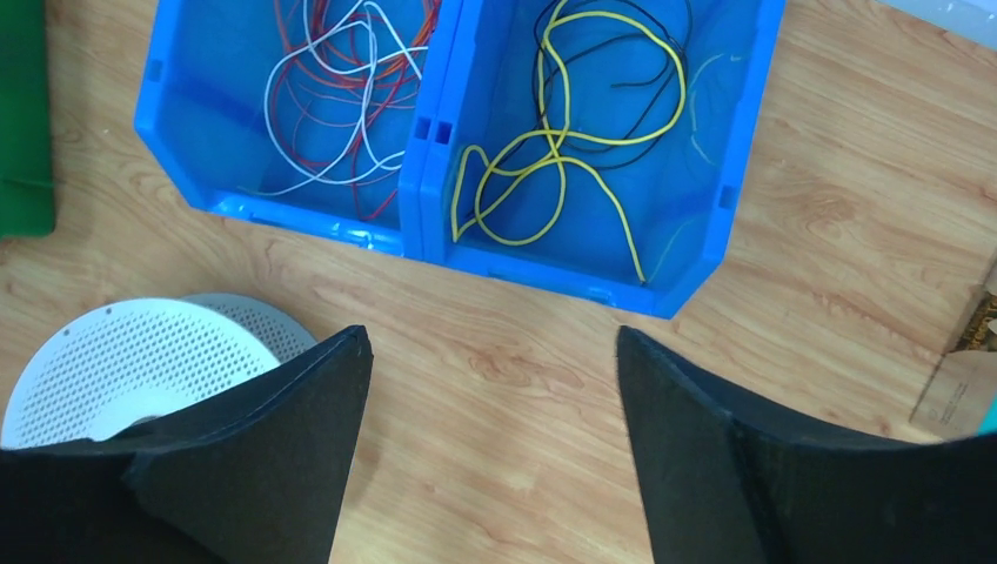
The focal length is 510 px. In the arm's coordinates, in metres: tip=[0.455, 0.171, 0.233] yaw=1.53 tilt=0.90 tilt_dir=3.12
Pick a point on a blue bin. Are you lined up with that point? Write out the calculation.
Blue bin: at (676, 190)
Spot straight below the gripper: (496, 311)
Offset right in the image ≈ 0.112 m
Offset up in the image ≈ 0.075 m
Image right, in the arm's axes = (cos(yaw), sin(yaw)) = (cos(1.53), sin(1.53)) = (0.041, 0.999)
Image up, in the arm's axes = (-sin(yaw), cos(yaw)) = (-0.999, 0.041)
Move = offset right * image right + offset up * image up = 0.112 * (0.041, 0.999) + 0.075 * (-0.999, 0.041) = (-0.070, 0.115) m
Target = tip + move = (0.455, 0.171) + (-0.070, 0.115) = (0.385, 0.286) m
Distance to move = sqrt((-0.070)^2 + 0.115^2) = 0.135 m
Lined up (within 0.02 m)? 0.135 >= 0.02, so no
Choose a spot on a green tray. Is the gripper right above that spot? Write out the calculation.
Green tray: at (26, 141)
Spot straight below the gripper: (496, 311)
Offset right in the image ≈ -0.327 m
Offset up in the image ≈ 0.122 m
Image right, in the arm's axes = (cos(yaw), sin(yaw)) = (cos(1.53), sin(1.53)) = (0.041, 0.999)
Image up, in the arm's axes = (-sin(yaw), cos(yaw)) = (-0.999, 0.041)
Move = offset right * image right + offset up * image up = -0.327 * (0.041, 0.999) + 0.122 * (-0.999, 0.041) = (-0.135, -0.322) m
Target = tip + move = (0.455, 0.171) + (-0.135, -0.322) = (0.320, -0.151) m
Distance to move = sqrt((-0.135)^2 + (-0.322)^2) = 0.349 m
Lined up (within 0.02 m)? 0.349 >= 0.02, so no
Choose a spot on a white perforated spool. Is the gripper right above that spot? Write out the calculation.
White perforated spool: at (151, 353)
Spot straight below the gripper: (496, 311)
Offset right in the image ≈ -0.211 m
Offset up in the image ≈ -0.022 m
Image right, in the arm's axes = (cos(yaw), sin(yaw)) = (cos(1.53), sin(1.53)) = (0.041, 0.999)
Image up, in the arm's axes = (-sin(yaw), cos(yaw)) = (-0.999, 0.041)
Move = offset right * image right + offset up * image up = -0.211 * (0.041, 0.999) + (-0.022) * (-0.999, 0.041) = (0.013, -0.212) m
Target = tip + move = (0.455, 0.171) + (0.013, -0.212) = (0.468, -0.041) m
Distance to move = sqrt(0.013^2 + (-0.212)^2) = 0.212 m
Lined up (within 0.02 m)? 0.212 >= 0.02, so no
